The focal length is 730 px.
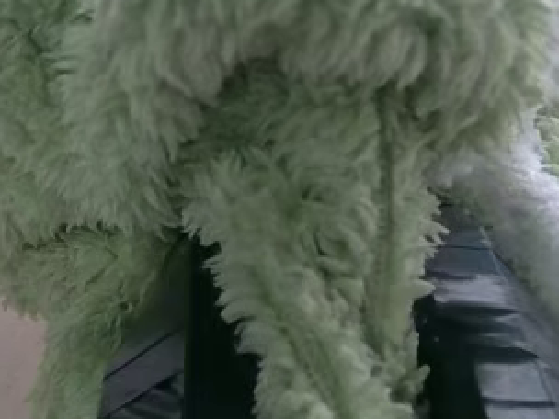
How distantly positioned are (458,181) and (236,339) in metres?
0.025

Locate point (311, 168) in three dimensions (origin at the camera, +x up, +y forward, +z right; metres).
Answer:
(0.004, 0.063, 0.003)

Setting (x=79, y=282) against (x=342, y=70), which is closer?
(x=342, y=70)

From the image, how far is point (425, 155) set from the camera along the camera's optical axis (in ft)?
0.212

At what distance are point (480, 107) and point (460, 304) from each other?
1.7cm

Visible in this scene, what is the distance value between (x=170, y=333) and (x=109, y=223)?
0.019 m

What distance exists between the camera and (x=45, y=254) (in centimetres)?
8.8

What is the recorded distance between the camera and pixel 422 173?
6.5 cm

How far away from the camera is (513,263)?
0.230 feet

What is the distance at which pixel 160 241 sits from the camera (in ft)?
0.245

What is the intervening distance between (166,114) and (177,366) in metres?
0.021

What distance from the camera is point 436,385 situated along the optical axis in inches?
2.42

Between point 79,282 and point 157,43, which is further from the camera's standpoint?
point 79,282

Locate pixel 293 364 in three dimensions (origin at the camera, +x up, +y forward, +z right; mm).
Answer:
(-12, 60, 1)

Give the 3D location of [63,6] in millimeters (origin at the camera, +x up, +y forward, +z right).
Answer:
(22, 74, -23)

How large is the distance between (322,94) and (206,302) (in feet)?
0.068

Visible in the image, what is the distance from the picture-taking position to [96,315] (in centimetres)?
8.0

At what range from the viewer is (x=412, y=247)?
0.063 meters

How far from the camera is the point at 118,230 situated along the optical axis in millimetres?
79
